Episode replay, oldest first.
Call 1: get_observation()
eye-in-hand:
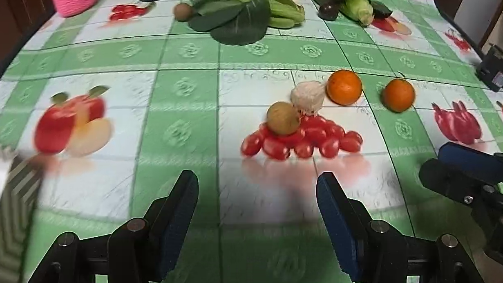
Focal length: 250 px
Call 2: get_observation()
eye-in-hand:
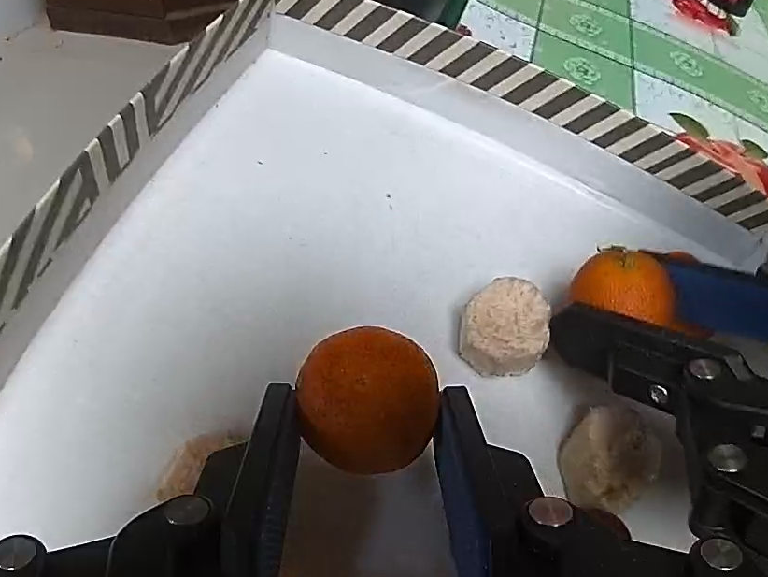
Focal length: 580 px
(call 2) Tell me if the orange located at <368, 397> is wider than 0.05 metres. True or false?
false
